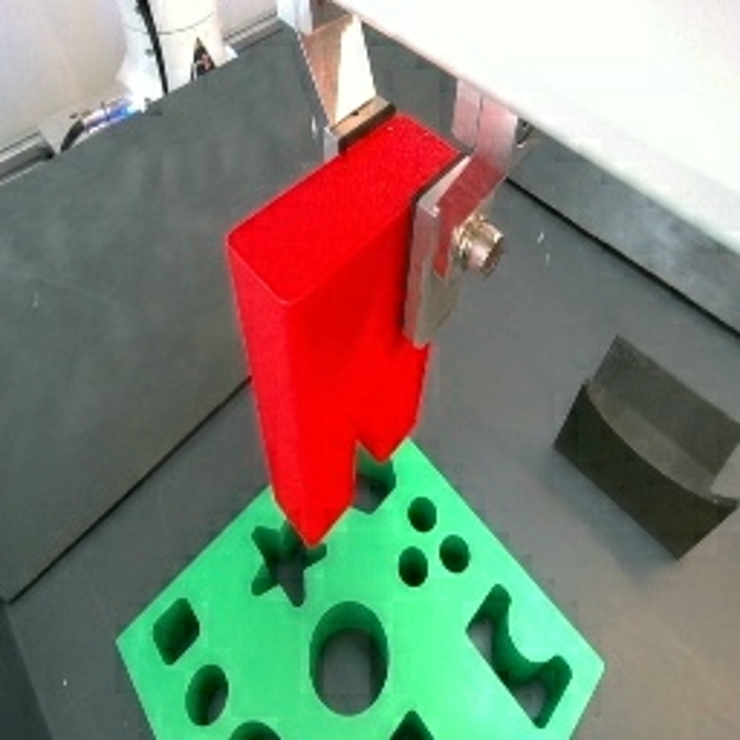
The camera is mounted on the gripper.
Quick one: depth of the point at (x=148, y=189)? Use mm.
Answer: About 394 millimeters.
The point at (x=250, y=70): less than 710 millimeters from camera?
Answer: Yep
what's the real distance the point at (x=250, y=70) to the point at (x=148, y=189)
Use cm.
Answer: Looks like 13.4 centimeters.
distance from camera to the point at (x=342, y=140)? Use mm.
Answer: Roughly 129 millimeters from the viewpoint.
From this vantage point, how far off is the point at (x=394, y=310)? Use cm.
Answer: Estimated at 14.0 centimeters.
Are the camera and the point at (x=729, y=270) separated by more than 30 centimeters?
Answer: Yep
